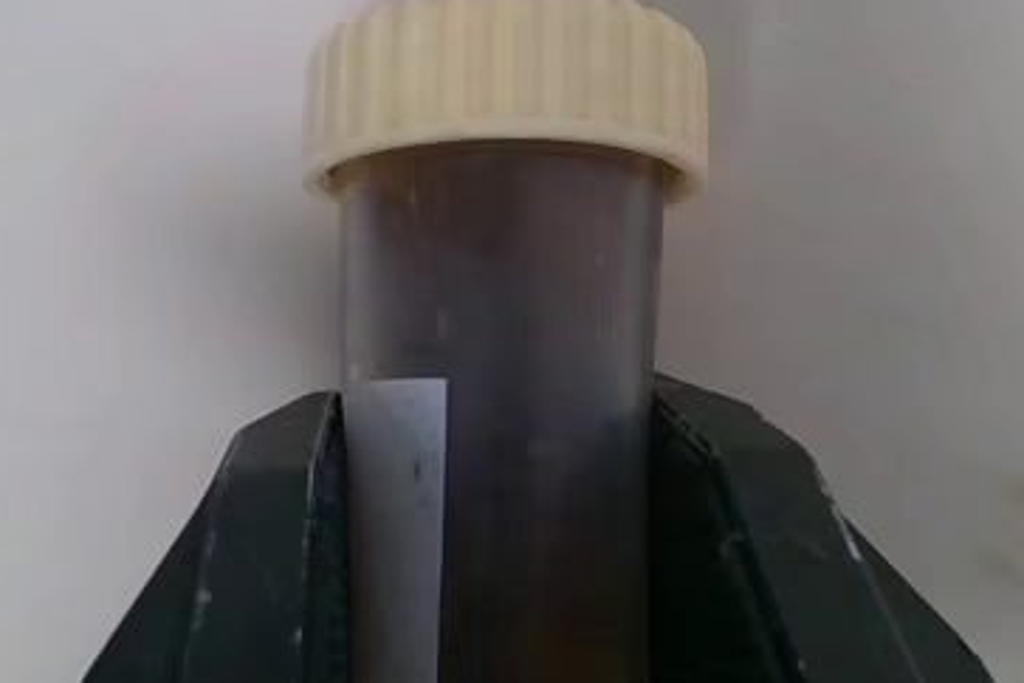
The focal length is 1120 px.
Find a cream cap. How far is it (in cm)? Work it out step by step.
Position in the image: (500, 63)
Edge pixels: (309, 87), (707, 93)
Span in pixels = √((707 - 309)² + (93 - 87)²) = 398 px
Real span ≈ 3.1 cm
Depth = focal length · real span / span in pixels = 1120 · 3.1 / 398 = 8.7 cm
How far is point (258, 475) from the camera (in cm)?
7.8
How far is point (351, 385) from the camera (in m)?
0.09
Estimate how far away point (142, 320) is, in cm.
11.0
